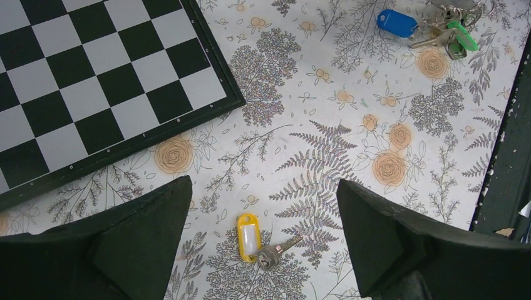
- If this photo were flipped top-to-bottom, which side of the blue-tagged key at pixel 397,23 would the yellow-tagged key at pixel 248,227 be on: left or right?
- Left
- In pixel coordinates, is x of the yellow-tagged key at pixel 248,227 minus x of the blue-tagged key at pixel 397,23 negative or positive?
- Negative
